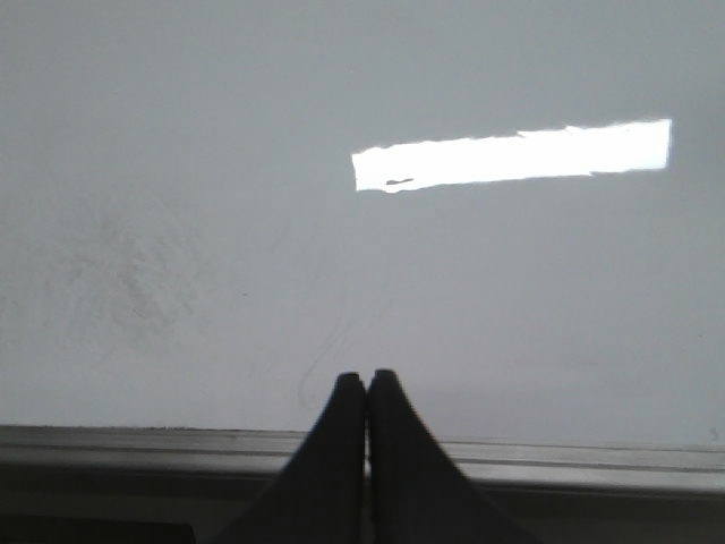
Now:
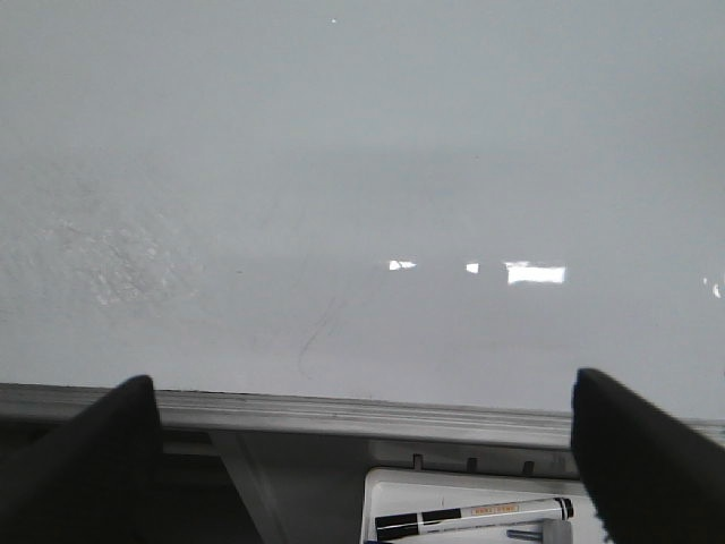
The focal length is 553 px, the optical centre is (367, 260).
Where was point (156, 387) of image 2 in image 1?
[140, 424]
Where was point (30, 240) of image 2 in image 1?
[43, 272]
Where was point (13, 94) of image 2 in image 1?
[59, 144]
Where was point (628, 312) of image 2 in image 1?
[669, 320]
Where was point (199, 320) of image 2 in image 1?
[197, 346]
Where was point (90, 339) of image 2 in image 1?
[80, 372]
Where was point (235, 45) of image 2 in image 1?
[261, 94]
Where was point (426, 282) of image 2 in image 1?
[440, 297]
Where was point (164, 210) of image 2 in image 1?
[178, 237]
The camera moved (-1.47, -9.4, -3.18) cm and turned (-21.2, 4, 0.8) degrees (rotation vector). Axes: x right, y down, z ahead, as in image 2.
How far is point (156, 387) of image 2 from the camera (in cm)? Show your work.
Match in image 1: (140, 424)
Lens distortion: small
Without the rotation = (140, 424) rotated by (21.2, -4, -0.8) degrees = (104, 220)
Disparity in y = 220 - 387 = -167 px
Pixels from centre = 220 - 260 = -40 px
Depth = (focal length * move down - pixels from centre * move ahead) / disparity = (553 * (-9.4) - (-40) * (-3.18)) / (-167) = (-5198.2 - 127.2) / (-167) = -5325.4 / (-167) = 31.9 cm
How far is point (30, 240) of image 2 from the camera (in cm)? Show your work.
Match in image 1: (43, 272)
Lens distortion: small
Without the rotation = (43, 272) rotated by (21.2, -4, -0.8) degrees = (-36, 60)
Disparity in y = 60 - 240 = -180 px
Pixels from centre = 60 - 260 = -200 px
Depth = (focal length * move down - pixels from centre * move ahead) / disparity = (553 * (-9.4) - (-200) * (-3.18)) / (-180) = (-5198.2 - 636) / (-180) = -5834.2 / (-180) = 32.4 cm
